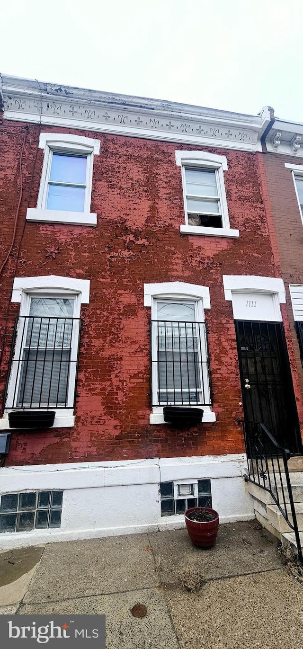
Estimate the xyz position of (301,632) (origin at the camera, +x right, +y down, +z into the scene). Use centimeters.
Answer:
(125, 256, 248)

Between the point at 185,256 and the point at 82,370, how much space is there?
9.55ft

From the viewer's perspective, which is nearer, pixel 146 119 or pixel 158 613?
pixel 158 613

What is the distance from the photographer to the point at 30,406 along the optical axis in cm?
466

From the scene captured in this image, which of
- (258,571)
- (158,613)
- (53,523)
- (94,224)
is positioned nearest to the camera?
(158,613)

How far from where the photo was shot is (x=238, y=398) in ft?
17.0

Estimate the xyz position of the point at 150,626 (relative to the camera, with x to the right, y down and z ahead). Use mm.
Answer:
(-6, 2566, 2535)

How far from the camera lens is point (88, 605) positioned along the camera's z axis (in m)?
2.78

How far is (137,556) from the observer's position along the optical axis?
11.8 ft

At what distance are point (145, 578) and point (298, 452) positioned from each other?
3.39 metres

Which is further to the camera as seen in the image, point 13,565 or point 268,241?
point 268,241

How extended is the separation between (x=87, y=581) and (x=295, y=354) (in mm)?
4773

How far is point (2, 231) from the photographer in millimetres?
5383

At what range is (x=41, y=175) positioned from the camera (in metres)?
5.89

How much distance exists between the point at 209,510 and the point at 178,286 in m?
3.56

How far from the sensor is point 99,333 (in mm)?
5066

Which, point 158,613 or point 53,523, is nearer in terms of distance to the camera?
point 158,613

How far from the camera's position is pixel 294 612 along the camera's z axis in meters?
2.67

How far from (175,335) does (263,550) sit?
3259mm

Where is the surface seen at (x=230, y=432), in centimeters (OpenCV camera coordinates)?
(132, 180, 498)

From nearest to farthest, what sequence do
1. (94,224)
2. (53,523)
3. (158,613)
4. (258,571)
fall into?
(158,613) < (258,571) < (53,523) < (94,224)

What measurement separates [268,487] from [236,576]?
1433 millimetres

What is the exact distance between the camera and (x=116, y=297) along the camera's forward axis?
5.31 metres
